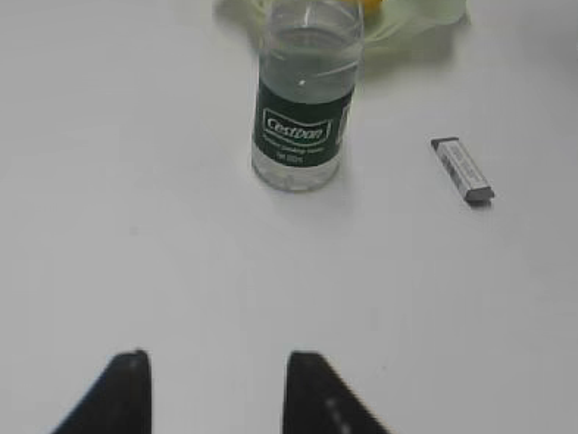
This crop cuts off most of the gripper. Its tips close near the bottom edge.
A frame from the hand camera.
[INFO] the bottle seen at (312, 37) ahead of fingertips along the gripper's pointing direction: 30 cm
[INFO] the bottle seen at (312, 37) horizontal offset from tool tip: right 6 cm
